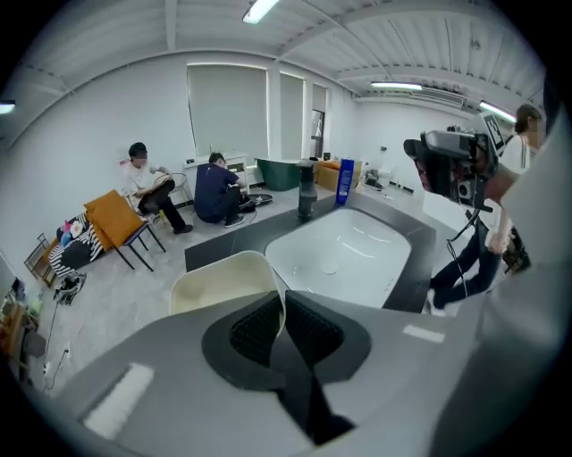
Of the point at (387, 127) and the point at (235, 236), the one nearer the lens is the point at (235, 236).
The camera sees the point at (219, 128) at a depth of 2.11 metres.
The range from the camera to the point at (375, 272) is 0.28 metres.
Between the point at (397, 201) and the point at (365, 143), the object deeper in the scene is the point at (365, 143).
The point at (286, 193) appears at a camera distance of 2.75 metres.
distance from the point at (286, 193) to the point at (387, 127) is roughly 4.22 metres
